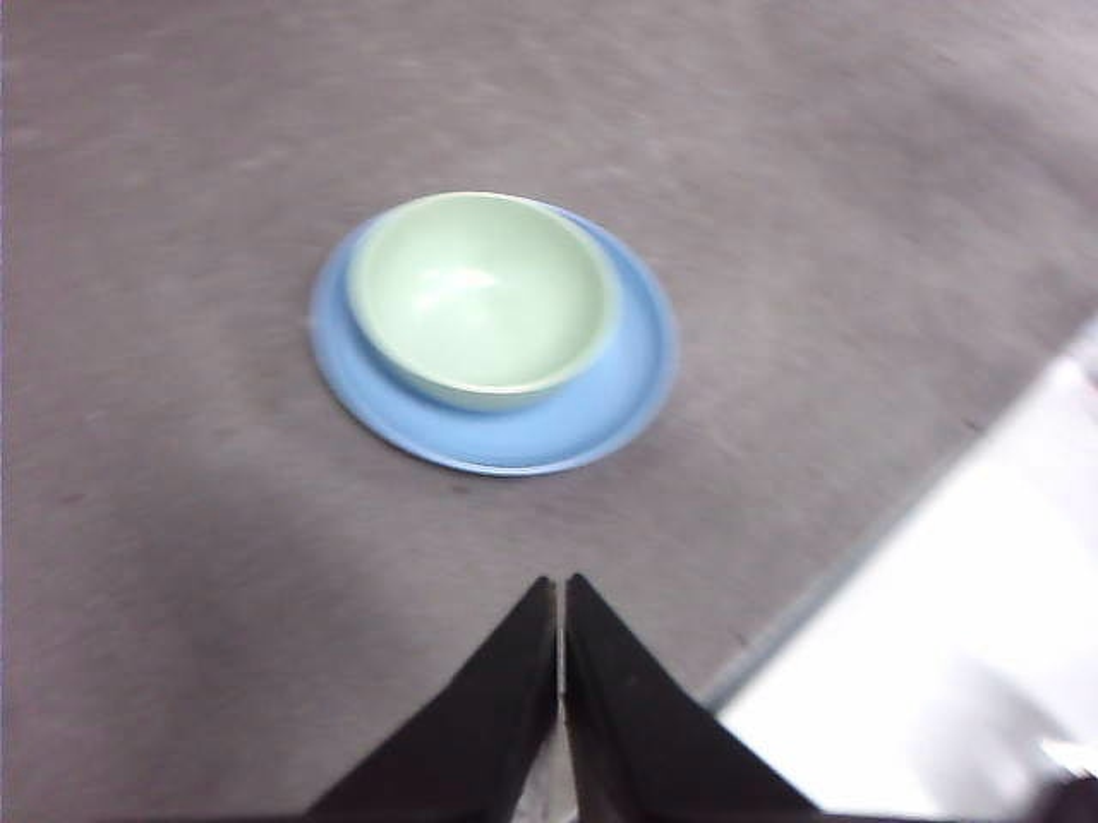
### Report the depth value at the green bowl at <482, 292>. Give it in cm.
47.5

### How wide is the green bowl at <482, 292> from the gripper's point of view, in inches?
5.5

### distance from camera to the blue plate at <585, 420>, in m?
0.434

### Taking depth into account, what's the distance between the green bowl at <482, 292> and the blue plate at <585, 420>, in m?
0.108

